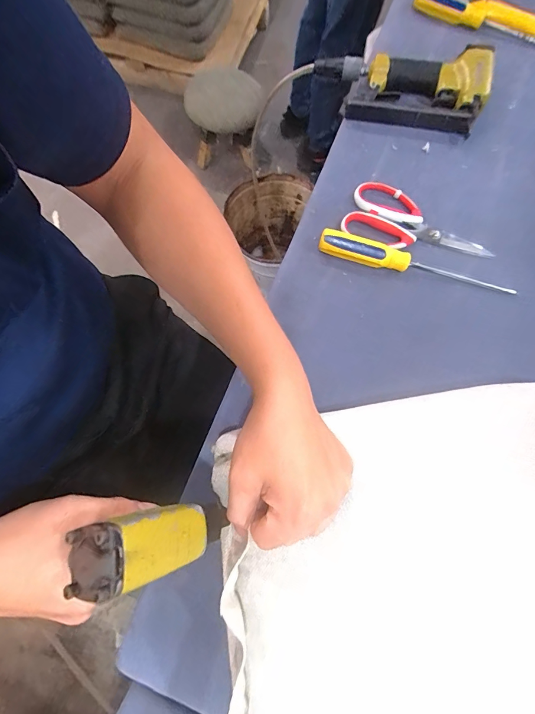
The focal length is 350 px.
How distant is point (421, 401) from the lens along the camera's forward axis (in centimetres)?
35.3

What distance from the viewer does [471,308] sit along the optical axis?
43.0 centimetres

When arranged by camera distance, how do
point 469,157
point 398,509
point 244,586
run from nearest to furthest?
1. point 244,586
2. point 398,509
3. point 469,157

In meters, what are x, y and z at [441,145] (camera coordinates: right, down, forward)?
(0.254, -0.308, 0.507)

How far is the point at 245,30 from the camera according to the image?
1.37 m

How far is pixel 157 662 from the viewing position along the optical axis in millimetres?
326

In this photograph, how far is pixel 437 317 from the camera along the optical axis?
42.7cm

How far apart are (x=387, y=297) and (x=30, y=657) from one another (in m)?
1.33

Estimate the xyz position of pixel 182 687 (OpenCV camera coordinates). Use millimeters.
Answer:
(-79, 307, 323)

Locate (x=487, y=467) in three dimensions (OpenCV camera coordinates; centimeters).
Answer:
(20.3, 10.2, 32.1)

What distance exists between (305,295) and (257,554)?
289mm

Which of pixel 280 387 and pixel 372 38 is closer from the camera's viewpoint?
pixel 280 387

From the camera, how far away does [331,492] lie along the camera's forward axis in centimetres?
26.9

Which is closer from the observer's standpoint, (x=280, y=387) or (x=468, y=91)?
(x=280, y=387)

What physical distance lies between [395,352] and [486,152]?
0.33 m

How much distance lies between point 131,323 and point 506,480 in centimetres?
44.6

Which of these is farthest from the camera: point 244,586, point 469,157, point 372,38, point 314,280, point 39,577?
point 372,38

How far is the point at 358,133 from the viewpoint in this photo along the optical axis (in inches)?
20.69

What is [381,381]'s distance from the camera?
16.12 inches

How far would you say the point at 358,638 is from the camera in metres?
0.31

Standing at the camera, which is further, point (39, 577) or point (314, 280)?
point (314, 280)

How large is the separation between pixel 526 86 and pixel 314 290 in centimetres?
46.1

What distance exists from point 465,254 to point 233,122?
1197 millimetres
